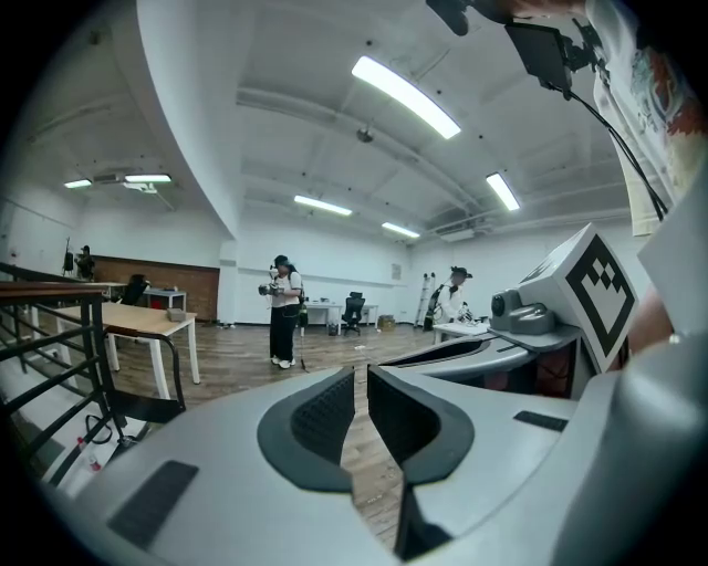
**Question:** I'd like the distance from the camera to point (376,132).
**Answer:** 1.93 metres

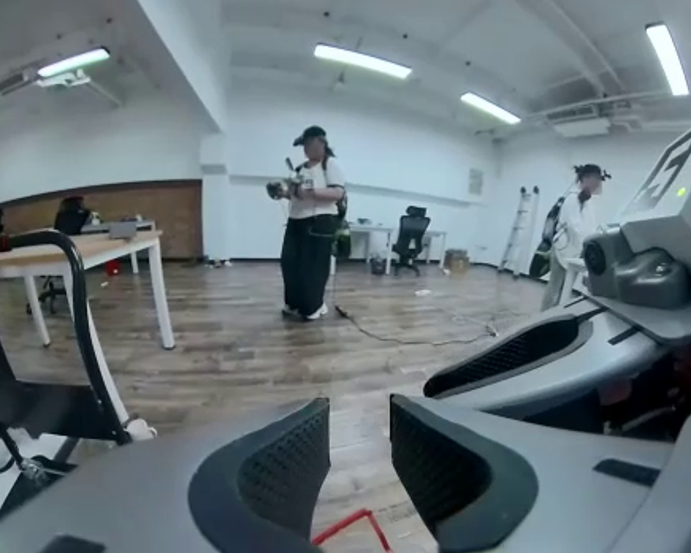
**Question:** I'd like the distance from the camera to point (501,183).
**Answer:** 4.67 metres

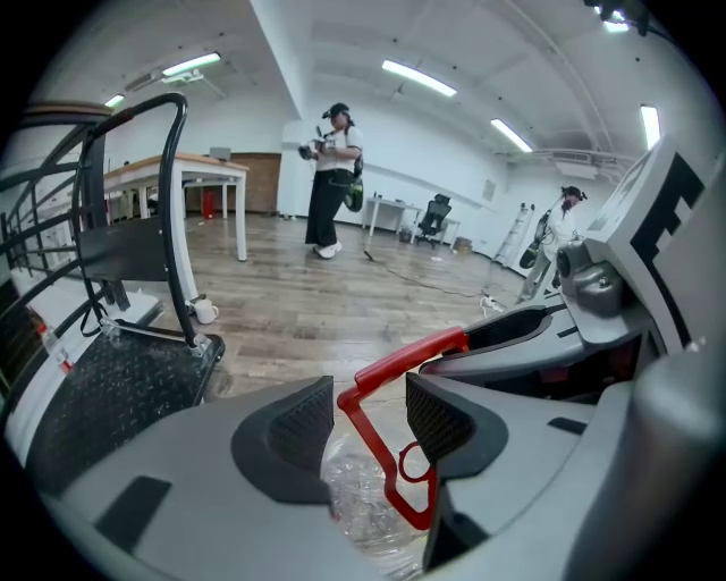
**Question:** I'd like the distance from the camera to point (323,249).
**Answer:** 1.68 metres

